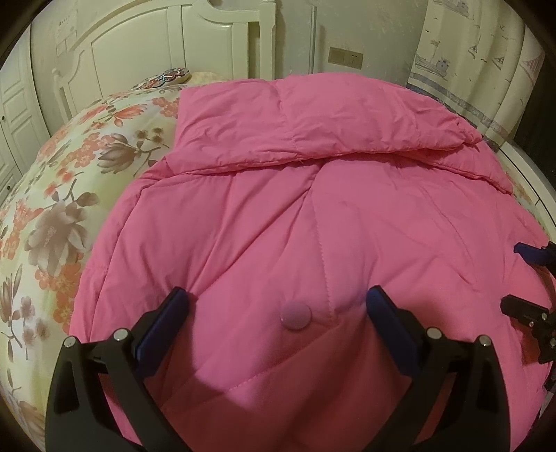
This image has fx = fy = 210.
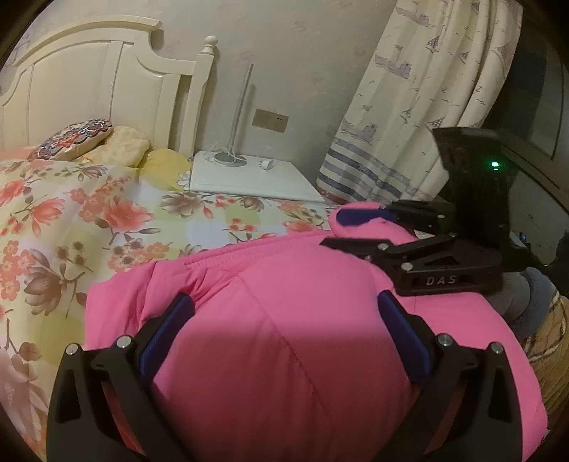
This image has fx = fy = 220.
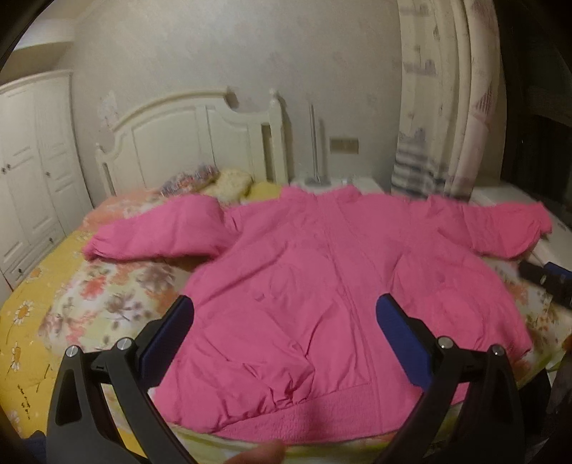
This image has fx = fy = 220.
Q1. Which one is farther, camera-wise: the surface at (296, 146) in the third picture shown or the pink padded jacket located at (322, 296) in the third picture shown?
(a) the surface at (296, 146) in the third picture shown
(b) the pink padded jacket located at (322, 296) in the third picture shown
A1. (a) the surface at (296, 146) in the third picture shown

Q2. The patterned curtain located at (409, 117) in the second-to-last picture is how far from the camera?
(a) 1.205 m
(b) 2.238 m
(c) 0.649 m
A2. (c) 0.649 m

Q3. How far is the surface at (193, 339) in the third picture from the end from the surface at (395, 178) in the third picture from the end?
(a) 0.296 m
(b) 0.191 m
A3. (b) 0.191 m

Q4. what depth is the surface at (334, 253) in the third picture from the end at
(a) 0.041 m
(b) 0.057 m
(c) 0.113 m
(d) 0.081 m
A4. (c) 0.113 m

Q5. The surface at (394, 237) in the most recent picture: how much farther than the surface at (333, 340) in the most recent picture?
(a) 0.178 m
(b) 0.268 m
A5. (a) 0.178 m

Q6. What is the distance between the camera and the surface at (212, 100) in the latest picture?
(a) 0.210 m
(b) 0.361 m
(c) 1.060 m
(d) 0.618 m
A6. (c) 1.060 m

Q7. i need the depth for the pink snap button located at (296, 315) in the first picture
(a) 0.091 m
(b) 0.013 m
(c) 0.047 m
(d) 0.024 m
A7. (a) 0.091 m

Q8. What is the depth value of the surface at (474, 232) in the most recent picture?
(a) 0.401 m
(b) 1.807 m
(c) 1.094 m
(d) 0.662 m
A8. (a) 0.401 m

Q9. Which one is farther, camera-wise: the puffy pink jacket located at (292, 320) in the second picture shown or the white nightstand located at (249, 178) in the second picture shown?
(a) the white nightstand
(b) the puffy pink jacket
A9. (a) the white nightstand

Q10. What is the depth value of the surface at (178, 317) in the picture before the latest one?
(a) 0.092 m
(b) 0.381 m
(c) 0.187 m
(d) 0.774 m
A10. (a) 0.092 m

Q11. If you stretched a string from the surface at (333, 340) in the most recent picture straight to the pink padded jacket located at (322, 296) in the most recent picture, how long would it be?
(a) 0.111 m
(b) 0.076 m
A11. (b) 0.076 m

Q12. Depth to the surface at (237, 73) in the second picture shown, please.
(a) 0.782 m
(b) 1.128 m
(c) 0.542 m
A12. (a) 0.782 m

